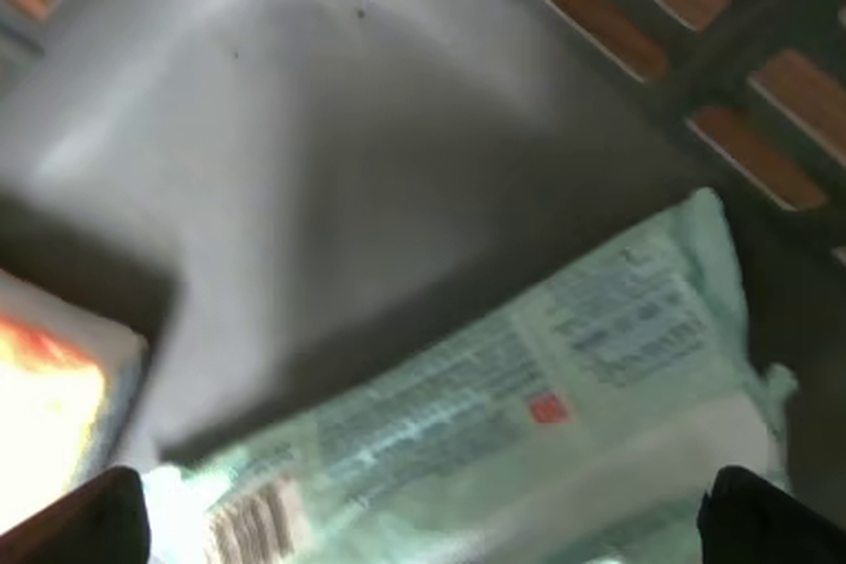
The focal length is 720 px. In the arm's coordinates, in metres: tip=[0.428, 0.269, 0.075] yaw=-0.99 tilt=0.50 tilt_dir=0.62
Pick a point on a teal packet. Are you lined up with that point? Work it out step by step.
Teal packet: pixel (382, 516)
Spot straight below the gripper: (415, 469)
Offset right in the image ≈ -0.005 m
Offset up in the image ≈ -0.008 m
Image right, in the arm's axes = (cos(yaw), sin(yaw)) = (cos(-0.99), sin(-0.99)) = (0.549, -0.836)
Image up, in the arm's axes = (-sin(yaw), cos(yaw)) = (0.836, 0.549)
Move = offset right × image right + offset up × image up = -0.005 × (0.549, -0.836) + (-0.008) × (0.836, 0.549) = (-0.009, 0.000) m
Target = tip + move = (0.428, 0.269) + (-0.009, 0.000) = (0.419, 0.269) m
Distance to move = √((-0.009)² + 0.000²) = 0.009 m
Lined up (within 0.02 m)? 0.009 < 0.02, so yes
